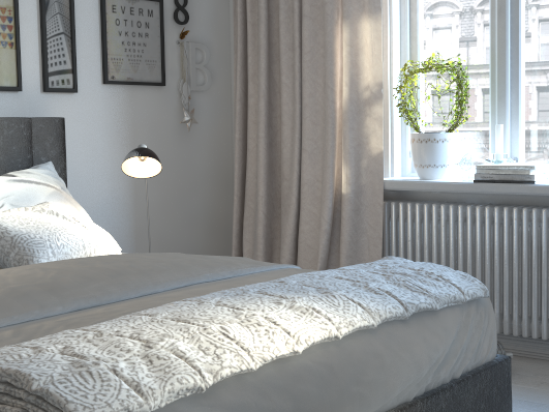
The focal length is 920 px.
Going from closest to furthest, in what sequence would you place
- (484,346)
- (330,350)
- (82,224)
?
1. (330,350)
2. (484,346)
3. (82,224)

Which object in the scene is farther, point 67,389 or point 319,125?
point 319,125

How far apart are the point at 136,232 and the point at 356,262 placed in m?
1.06

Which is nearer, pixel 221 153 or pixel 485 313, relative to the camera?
pixel 485 313

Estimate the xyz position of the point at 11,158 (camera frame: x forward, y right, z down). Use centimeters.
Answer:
(372, -102, -18)

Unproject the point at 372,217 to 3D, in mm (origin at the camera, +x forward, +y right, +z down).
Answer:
(4132, 445, 54)

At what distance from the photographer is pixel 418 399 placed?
7.43 feet

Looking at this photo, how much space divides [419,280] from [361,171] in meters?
1.73

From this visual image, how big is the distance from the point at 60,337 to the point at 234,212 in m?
2.69

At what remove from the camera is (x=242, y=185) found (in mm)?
4516

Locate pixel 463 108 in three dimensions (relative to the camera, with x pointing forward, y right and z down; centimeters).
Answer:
(398, 83, -43)

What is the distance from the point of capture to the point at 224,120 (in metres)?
4.86

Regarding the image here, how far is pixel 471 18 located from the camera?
4080 mm

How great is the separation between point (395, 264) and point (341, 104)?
166cm

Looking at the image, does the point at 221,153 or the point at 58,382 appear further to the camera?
the point at 221,153

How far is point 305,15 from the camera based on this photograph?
4.20m

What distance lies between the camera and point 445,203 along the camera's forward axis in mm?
3969

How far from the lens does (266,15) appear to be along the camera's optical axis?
14.3 ft

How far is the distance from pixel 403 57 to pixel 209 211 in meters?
1.30

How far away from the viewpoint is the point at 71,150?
4138 millimetres

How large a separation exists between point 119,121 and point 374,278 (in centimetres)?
226

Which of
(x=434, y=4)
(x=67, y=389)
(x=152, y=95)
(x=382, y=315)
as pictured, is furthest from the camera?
(x=152, y=95)

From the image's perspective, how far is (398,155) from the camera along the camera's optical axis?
4.30 meters
